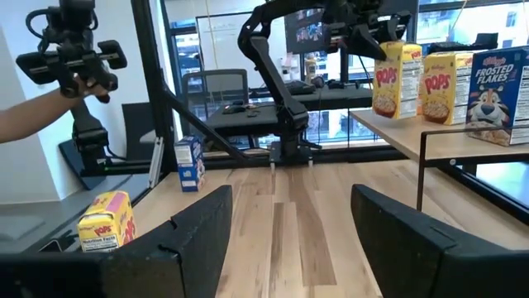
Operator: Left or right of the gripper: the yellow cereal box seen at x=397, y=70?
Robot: Right.
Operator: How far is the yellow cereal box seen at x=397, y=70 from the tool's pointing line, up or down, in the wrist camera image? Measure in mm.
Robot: 22 mm up.
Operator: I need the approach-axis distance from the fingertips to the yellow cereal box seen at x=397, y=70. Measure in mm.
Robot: Approx. 372 mm.
